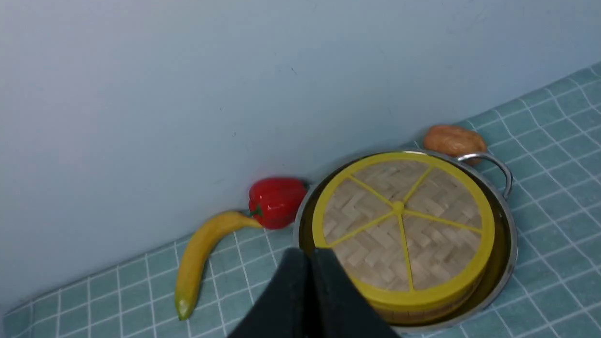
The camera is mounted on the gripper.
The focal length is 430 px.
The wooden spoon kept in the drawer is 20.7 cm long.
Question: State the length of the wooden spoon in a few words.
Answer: 20.7 cm

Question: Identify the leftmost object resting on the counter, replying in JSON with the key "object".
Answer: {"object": "banana"}

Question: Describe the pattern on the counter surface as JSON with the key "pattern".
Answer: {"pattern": "grid of square tiles with light lines"}

Question: Which is closer to the camera if you compare the point at (364, 33) and the point at (293, 281)?
Answer: point at (293, 281)

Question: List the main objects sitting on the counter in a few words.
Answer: banana, red pepper, brown potato-like item, metal pot, round woven steamer

